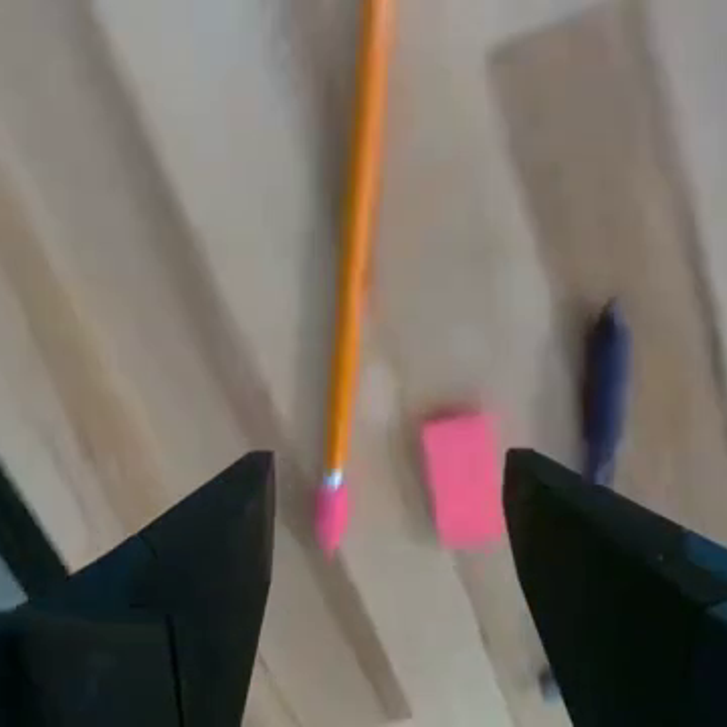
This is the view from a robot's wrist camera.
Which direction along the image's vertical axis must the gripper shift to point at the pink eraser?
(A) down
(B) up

A

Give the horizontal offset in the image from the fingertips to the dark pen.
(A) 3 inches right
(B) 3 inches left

A

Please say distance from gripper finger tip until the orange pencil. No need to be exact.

3 inches

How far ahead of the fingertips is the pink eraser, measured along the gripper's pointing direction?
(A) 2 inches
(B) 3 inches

B

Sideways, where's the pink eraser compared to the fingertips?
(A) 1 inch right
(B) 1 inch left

A

